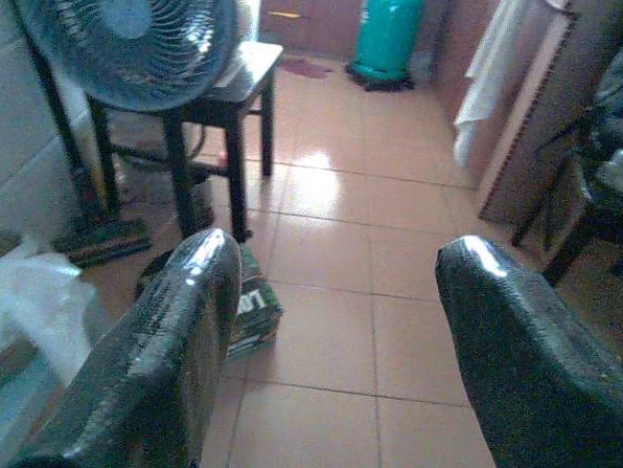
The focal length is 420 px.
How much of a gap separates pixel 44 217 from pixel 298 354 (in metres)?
0.64

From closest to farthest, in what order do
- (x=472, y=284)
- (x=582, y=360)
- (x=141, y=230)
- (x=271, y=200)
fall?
(x=582, y=360)
(x=472, y=284)
(x=141, y=230)
(x=271, y=200)

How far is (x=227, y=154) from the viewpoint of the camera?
930 millimetres

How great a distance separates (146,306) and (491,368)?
0.06 metres

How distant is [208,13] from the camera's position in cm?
49.3

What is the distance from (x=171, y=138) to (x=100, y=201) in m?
0.42

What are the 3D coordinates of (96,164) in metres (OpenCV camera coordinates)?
(-0.536, -0.172, 1.041)

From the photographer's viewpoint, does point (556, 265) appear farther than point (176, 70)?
Yes

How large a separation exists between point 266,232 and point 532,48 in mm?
864

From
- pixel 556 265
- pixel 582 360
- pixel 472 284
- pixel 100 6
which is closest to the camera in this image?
pixel 582 360

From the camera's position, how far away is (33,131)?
2.842 feet

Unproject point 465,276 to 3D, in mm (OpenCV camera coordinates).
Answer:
(31, 9, 85)

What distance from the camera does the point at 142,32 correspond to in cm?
48.8

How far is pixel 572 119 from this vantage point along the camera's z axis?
1.08 m

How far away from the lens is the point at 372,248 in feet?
3.73

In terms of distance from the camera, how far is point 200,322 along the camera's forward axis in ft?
0.22

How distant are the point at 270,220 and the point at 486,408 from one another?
3.673ft

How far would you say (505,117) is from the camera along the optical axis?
1216 mm

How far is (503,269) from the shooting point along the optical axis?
0.08 meters

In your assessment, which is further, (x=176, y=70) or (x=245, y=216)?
(x=245, y=216)

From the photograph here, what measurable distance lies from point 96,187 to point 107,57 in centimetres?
59.0

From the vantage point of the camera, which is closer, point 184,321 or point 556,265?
point 184,321

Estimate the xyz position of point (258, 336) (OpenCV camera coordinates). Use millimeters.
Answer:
(-107, 208, 860)
